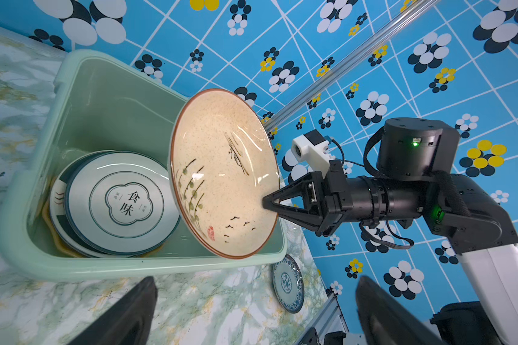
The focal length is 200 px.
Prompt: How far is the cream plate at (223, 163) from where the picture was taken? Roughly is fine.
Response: 10 inches

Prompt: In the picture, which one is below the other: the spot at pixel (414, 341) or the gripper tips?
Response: the spot at pixel (414, 341)

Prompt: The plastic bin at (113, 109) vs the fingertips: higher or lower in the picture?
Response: higher

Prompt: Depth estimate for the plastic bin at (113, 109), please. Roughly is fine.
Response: 13 inches

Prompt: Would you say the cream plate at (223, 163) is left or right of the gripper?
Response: left

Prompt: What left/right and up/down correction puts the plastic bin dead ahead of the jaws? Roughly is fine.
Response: left: 9 inches / up: 1 inch

